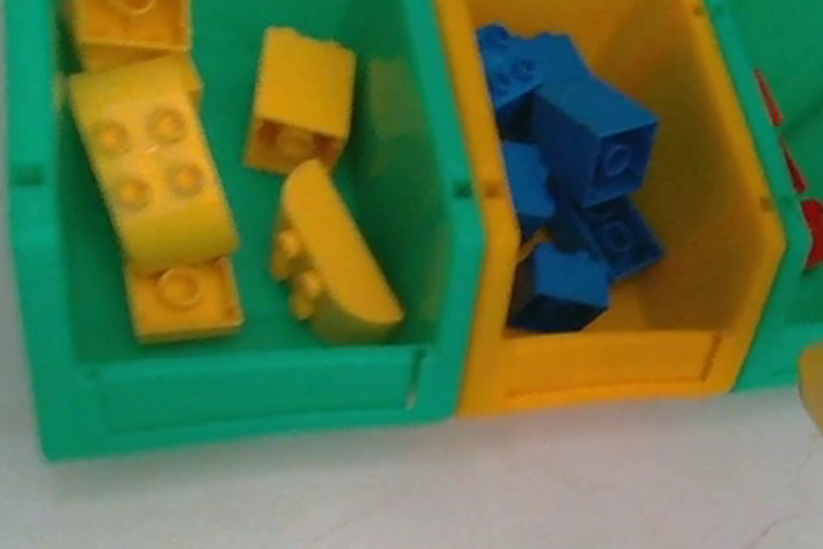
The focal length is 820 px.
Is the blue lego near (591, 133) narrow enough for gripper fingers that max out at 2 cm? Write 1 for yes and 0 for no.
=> 0
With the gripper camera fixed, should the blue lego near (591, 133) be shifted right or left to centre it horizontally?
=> Left.
